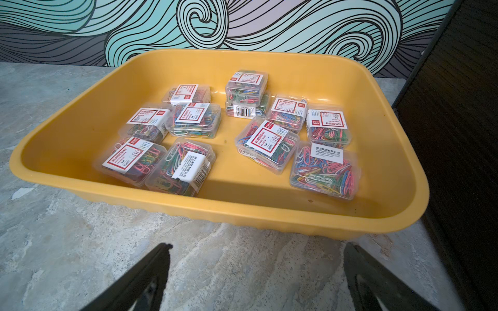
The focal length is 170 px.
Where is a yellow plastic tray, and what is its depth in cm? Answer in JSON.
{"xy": [244, 196], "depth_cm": 20.5}
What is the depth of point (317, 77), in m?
0.291
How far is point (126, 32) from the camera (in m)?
0.420
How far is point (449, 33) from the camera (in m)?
0.166
